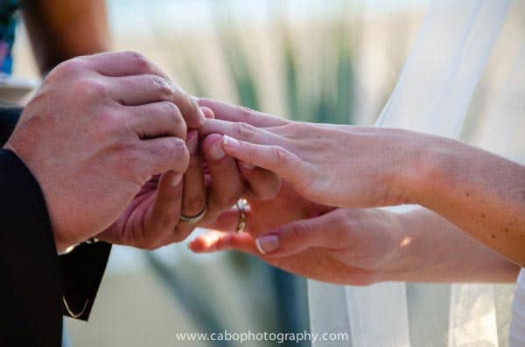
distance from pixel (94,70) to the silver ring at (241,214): 154 millimeters
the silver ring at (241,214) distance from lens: 629 millimeters
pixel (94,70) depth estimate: 515 millimeters
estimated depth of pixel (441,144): 525 millimeters
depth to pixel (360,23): 635 millimeters
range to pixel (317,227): 590 millimeters
